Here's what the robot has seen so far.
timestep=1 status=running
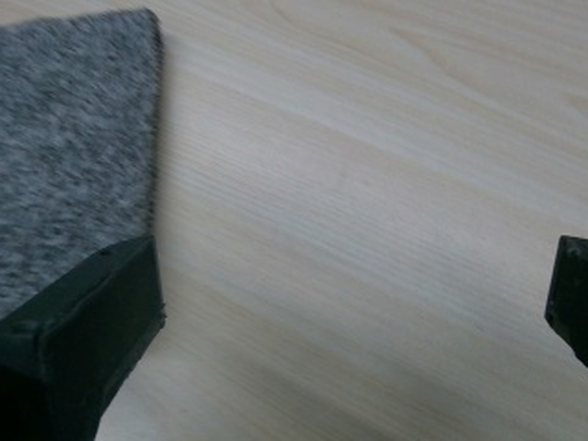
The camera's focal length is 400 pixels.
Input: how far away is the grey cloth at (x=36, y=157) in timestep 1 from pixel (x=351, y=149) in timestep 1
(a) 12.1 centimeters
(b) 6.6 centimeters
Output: a
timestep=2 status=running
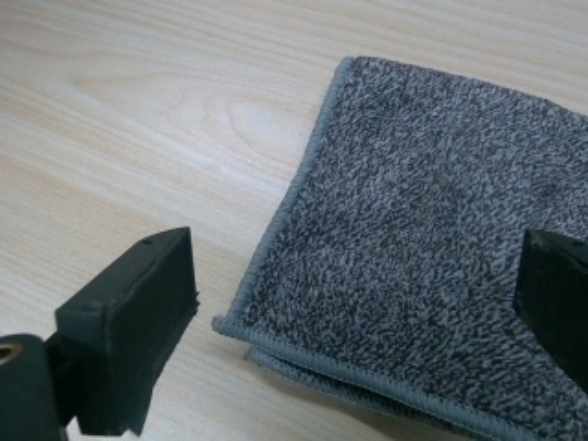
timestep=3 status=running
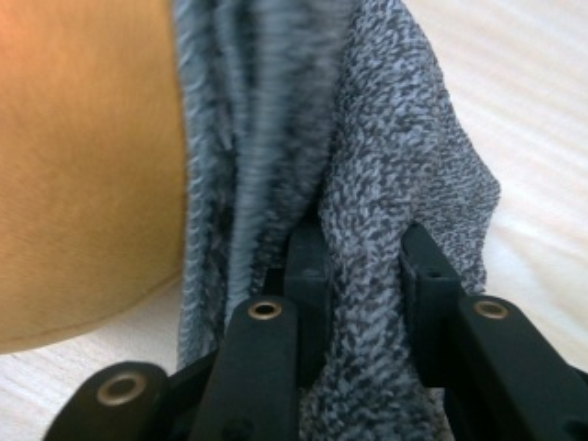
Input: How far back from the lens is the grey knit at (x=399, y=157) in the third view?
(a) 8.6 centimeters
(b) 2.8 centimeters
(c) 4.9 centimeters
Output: a
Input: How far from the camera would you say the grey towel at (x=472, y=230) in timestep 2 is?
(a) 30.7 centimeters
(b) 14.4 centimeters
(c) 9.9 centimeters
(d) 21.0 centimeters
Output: b
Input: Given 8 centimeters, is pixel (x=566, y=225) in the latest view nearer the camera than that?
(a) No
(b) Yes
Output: a
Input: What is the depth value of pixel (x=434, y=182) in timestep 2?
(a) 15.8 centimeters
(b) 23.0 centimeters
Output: a
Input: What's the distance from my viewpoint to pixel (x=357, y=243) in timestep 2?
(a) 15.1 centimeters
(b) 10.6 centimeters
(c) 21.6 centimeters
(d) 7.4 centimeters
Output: a
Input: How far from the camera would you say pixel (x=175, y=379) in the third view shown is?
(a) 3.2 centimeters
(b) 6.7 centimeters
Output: b
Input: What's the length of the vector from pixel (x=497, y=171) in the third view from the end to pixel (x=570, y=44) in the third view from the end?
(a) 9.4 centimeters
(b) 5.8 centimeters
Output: a
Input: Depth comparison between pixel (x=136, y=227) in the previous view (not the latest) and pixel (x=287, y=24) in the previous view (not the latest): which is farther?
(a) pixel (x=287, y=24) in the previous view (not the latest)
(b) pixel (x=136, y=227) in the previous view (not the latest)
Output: a
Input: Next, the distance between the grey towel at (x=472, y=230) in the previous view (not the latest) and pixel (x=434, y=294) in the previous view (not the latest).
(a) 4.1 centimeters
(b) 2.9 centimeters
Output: b
